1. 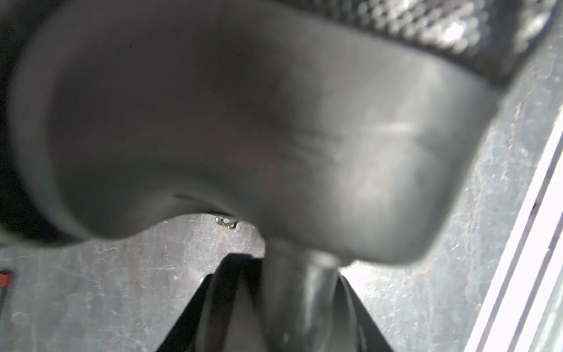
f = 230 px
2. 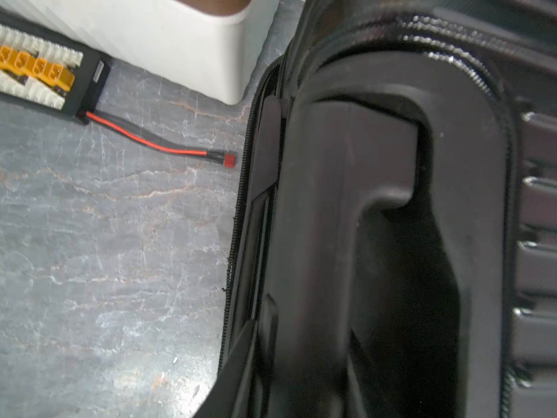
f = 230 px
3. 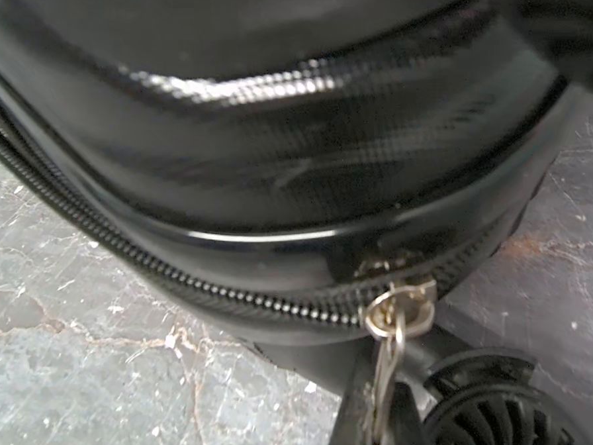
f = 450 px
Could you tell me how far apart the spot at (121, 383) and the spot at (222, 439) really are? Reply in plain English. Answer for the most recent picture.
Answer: I'd say 51 mm.
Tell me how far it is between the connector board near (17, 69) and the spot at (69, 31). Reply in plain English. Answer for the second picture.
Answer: ~55 mm
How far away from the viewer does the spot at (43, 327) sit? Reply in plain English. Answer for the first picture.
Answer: Close to 243 mm.
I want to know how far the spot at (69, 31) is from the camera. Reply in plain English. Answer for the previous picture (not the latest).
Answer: It's about 226 mm away.
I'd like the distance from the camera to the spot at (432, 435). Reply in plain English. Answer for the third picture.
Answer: Its depth is about 127 mm.
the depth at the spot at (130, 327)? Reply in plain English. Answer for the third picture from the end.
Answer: About 247 mm.
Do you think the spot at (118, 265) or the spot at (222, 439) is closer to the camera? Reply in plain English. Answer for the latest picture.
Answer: The spot at (222, 439) is closer to the camera.
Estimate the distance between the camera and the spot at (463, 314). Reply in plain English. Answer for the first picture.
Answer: Looks like 262 mm.
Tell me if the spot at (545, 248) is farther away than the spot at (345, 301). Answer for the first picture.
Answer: Yes
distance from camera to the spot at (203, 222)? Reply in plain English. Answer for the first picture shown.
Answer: 243 mm, roughly.
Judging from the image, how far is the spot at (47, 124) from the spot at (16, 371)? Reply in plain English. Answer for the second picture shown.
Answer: I'd say 212 mm.
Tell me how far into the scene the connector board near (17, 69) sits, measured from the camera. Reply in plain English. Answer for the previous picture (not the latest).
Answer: Approximately 223 mm.
